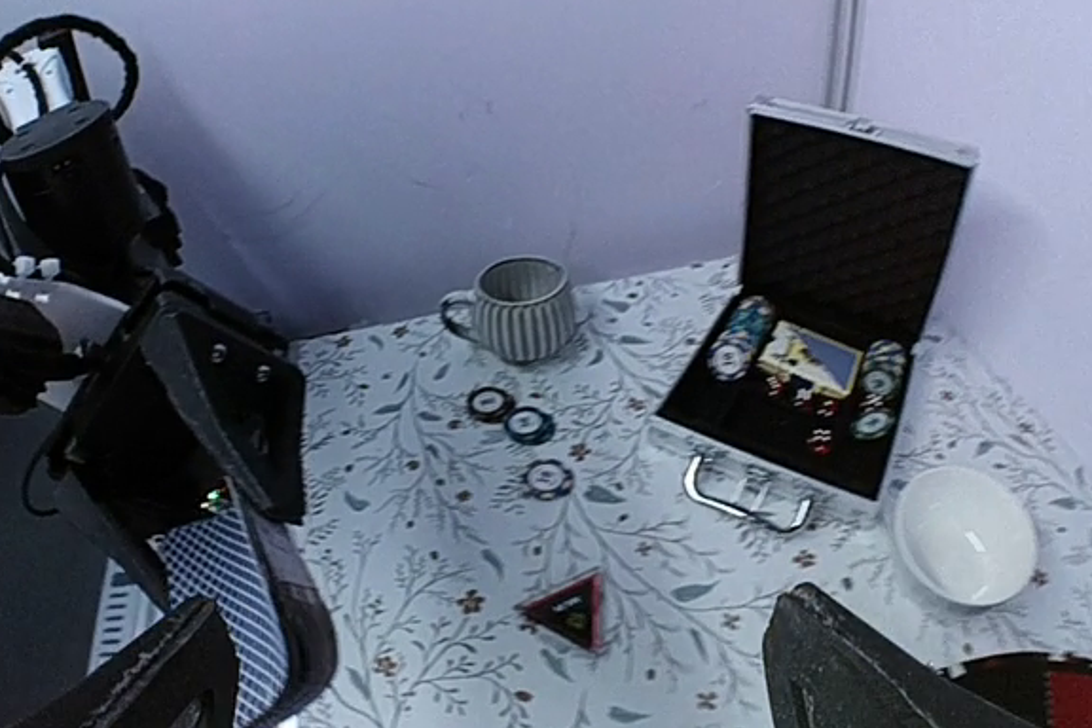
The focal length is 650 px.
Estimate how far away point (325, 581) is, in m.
0.452
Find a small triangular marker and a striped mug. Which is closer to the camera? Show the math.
Small triangular marker: pixel (569, 611), depth ≈ 41.3 cm
Striped mug: pixel (518, 311), depth ≈ 58.2 cm
Depths: 41.3 < 58.2
Answer: small triangular marker
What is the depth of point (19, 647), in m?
0.386
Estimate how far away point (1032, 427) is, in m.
0.468
